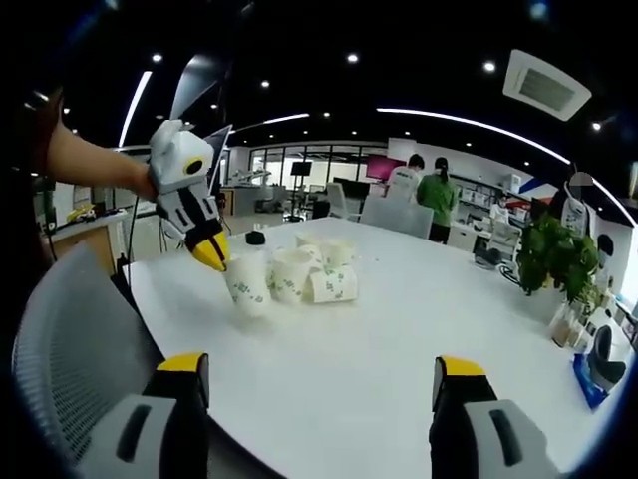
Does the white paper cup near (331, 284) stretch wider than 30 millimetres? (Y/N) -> Y
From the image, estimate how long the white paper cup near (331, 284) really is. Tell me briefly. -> Approximately 89 millimetres.
